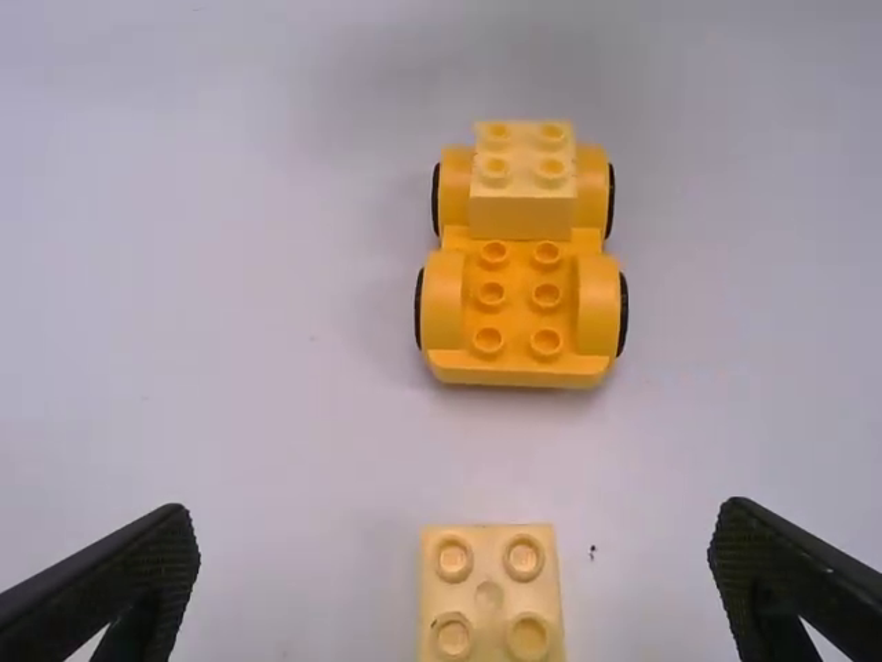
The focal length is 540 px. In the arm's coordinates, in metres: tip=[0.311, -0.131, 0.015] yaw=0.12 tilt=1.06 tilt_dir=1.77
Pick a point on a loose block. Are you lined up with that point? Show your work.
Loose block: at (491, 592)
Going straight down, the gripper lands at: (475, 568)
Error right in the picture ≈ 0.003 m
Error up in the picture ≈ -0.004 m
Picture right, in the arm's axes = (cos(yaw), sin(yaw)) = (cos(0.12), sin(0.12)) = (0.993, 0.120)
Picture up, in the arm's axes = (-sin(yaw), cos(yaw)) = (-0.120, 0.993)
Move = error right * picture right + error up * picture up = 0.003 * (0.993, 0.120) + (-0.004) * (-0.120, 0.993) = (0.003, -0.004) m
Goal = tip + move = (0.311, -0.131) + (0.003, -0.004) = (0.314, -0.135) m
Distance to move = sqrt(0.003^2 + (-0.004)^2) = 0.005 m
Lined up (within 0.02 m)? 0.005 < 0.02, so yes
